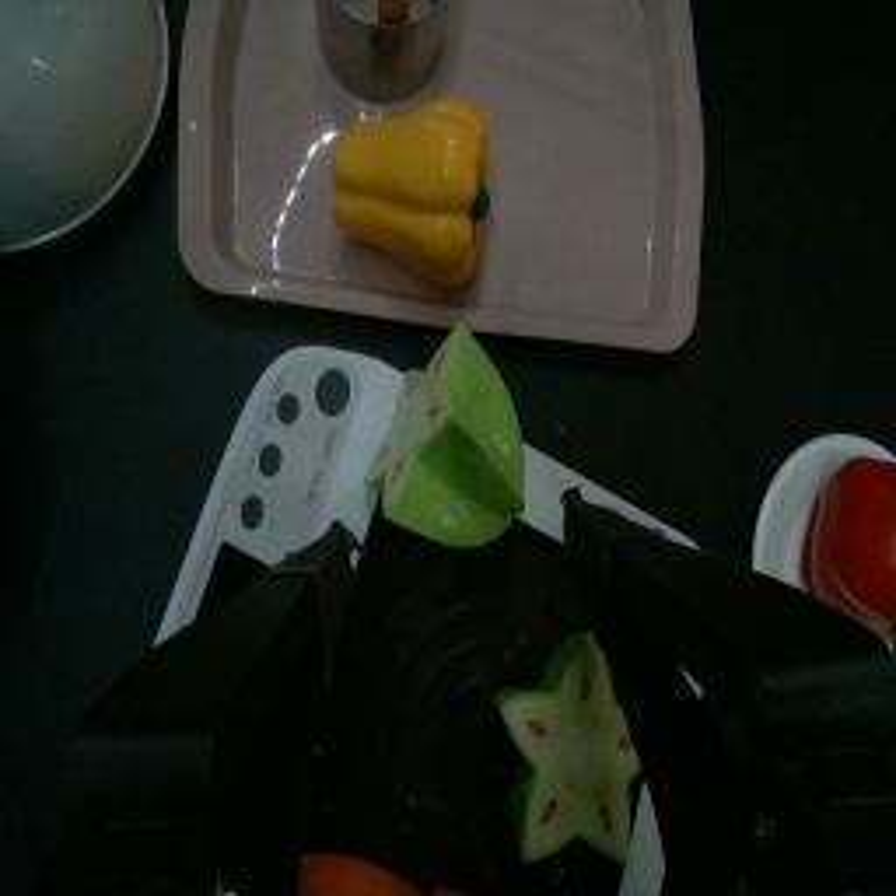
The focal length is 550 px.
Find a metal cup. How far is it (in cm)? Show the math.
Position in the image: (379, 54)
Opposite edges: (323, 50), (439, 50)
Size in pixels = 439 - 323 = 116 px
Physical size ≈ 5.0 cm
Depth = focal length * physical size / size in pixels = 550 * 5.0 / 116 = 23.7 cm
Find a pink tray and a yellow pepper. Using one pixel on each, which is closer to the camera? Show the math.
Pink tray: at (593, 106), depth ≈ 26.5 cm
Yellow pepper: at (411, 187), depth ≈ 20.3 cm
Comparison: 20.3 < 26.5
Answer: yellow pepper
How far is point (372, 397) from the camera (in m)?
0.19
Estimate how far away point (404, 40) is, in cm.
22.3
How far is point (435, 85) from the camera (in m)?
0.25
